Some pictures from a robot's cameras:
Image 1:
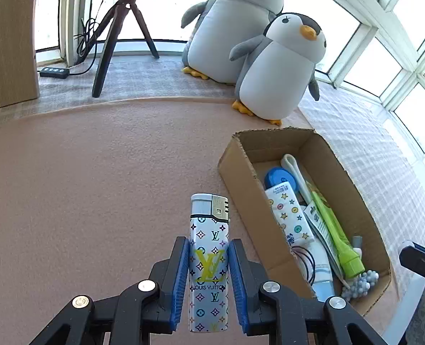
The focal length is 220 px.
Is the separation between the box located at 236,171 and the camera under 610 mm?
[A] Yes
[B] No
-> [A]
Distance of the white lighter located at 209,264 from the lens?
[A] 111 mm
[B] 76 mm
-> [A]
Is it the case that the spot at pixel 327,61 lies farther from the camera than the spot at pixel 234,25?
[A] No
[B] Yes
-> [B]
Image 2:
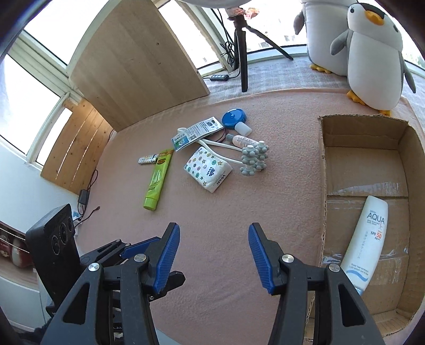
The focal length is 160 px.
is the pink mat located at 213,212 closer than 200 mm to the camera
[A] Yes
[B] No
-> [B]
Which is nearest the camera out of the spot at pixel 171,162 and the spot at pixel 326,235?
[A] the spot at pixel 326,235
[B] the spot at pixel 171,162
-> [A]
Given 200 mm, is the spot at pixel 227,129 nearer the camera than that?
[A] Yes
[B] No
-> [B]
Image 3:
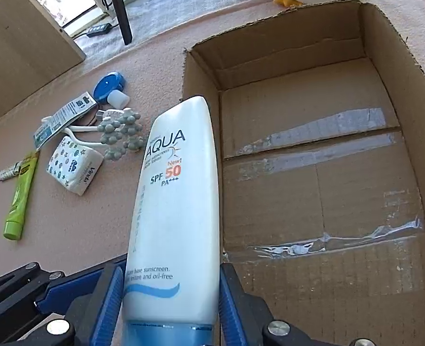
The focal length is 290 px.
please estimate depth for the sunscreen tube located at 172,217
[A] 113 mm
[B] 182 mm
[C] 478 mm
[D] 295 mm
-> [A]
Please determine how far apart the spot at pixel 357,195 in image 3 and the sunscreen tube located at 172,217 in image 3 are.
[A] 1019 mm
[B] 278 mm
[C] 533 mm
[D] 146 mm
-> [D]
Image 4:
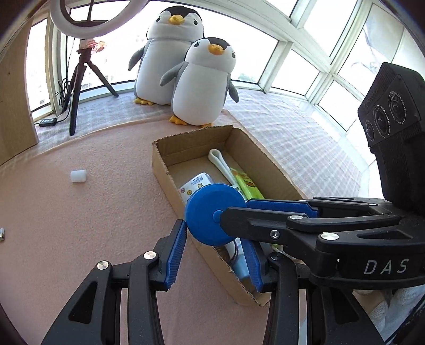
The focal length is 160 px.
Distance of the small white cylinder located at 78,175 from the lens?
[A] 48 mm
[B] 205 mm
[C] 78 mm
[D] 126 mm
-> [B]
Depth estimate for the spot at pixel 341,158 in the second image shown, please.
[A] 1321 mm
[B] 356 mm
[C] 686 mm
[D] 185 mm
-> [D]
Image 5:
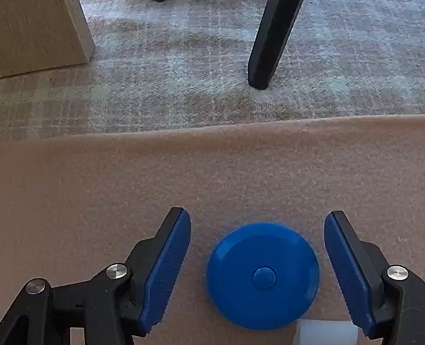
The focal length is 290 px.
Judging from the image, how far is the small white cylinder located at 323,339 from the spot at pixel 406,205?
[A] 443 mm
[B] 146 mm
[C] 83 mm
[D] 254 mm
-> [C]
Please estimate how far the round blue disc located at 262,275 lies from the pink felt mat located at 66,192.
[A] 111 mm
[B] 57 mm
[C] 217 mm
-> [A]
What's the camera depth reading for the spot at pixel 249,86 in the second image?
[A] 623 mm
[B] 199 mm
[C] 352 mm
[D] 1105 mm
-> [C]
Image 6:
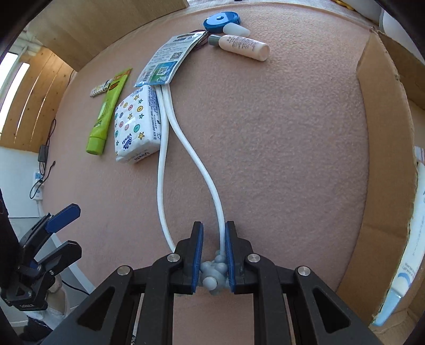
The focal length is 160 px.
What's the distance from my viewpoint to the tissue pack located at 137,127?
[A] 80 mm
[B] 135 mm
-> [B]
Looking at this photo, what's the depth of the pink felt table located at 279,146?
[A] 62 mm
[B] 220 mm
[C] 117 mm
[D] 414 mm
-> [C]
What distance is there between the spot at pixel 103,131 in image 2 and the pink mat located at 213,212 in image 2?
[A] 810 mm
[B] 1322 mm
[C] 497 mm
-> [A]
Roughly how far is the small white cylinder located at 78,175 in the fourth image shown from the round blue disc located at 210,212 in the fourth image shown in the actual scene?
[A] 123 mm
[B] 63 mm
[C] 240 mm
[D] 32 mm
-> [C]
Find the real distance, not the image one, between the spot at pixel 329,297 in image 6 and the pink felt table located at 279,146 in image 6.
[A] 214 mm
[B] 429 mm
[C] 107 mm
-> [C]
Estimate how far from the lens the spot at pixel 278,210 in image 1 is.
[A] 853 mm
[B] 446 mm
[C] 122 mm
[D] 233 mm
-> [D]
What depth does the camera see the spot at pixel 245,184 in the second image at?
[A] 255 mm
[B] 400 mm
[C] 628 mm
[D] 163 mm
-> [A]
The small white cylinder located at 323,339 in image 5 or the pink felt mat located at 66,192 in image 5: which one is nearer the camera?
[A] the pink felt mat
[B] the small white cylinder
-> [B]
